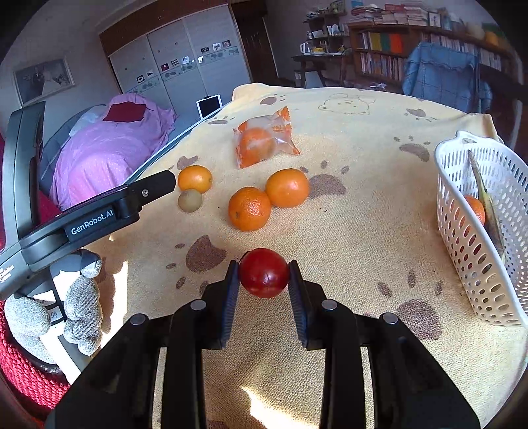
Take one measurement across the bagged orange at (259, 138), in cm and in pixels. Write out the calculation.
Actual size ≈ 7.5 cm
Edge pixels: (236, 145), (291, 130)
Apparent size = √((291 - 236)² + (145 - 130)²) = 57 px
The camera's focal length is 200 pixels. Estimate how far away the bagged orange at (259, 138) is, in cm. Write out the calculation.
Depth = focal length × actual size / apparent size = 200 × 7.5 / 57 = 26.3 cm
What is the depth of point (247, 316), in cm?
14.0
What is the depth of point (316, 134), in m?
0.270
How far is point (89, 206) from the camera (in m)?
0.078
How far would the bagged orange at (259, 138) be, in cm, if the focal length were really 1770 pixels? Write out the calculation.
Depth = focal length × actual size / apparent size = 1770 × 7.5 / 57 = 232.9 cm
